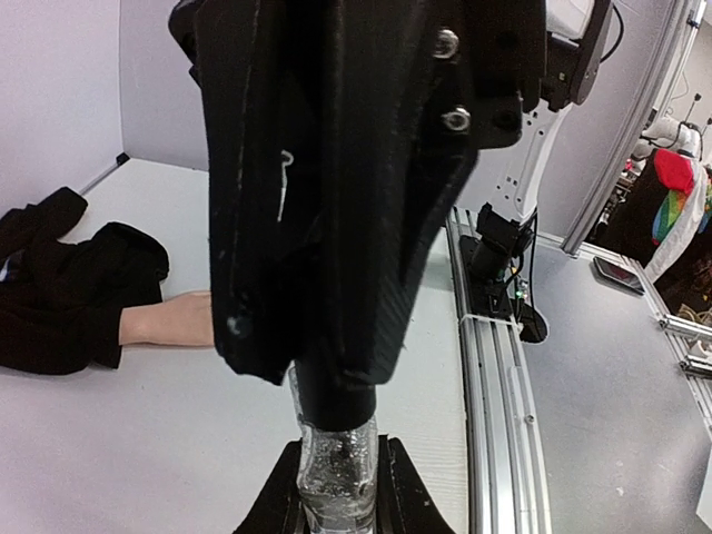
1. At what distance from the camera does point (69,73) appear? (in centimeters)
50.7 centimeters
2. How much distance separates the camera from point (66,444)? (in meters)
0.286 meters
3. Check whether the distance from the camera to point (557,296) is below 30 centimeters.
no
